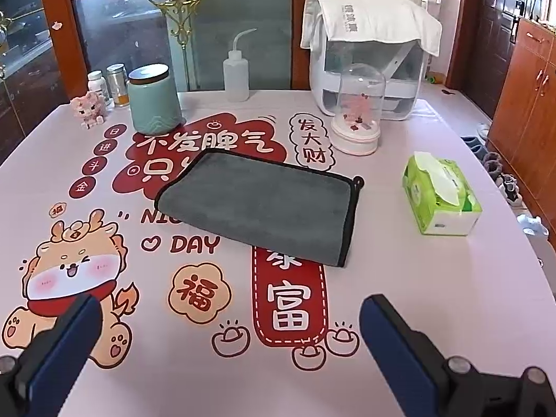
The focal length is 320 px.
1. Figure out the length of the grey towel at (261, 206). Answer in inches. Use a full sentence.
At full length, the grey towel at (261, 206) measures close to 12.1 in.
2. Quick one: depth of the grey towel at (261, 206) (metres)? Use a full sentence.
The grey towel at (261, 206) lies at roughly 0.497 m from the camera.
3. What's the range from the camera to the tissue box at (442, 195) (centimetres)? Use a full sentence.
The distance between the lens and the tissue box at (442, 195) is 40.2 cm.
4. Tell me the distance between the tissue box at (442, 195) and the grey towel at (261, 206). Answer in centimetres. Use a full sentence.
The Euclidean distance from the tissue box at (442, 195) to the grey towel at (261, 206) measures 28.4 cm.
